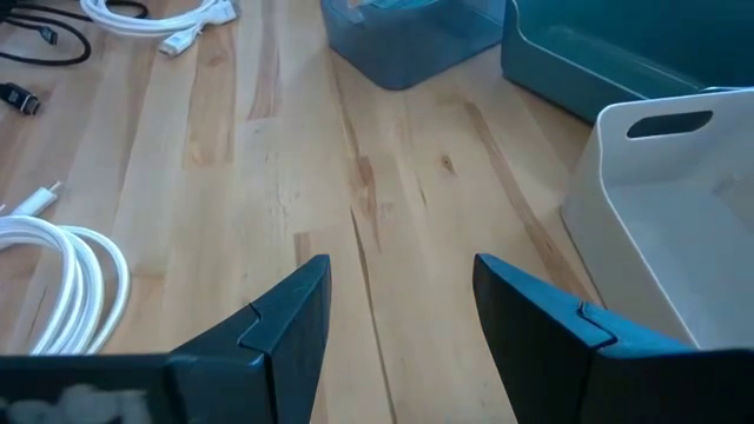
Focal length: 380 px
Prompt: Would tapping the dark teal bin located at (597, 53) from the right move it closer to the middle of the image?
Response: yes

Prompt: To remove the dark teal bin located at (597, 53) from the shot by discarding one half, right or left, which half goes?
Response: right

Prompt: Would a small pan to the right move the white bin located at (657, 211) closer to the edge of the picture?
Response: no

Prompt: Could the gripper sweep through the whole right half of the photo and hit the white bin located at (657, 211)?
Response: yes

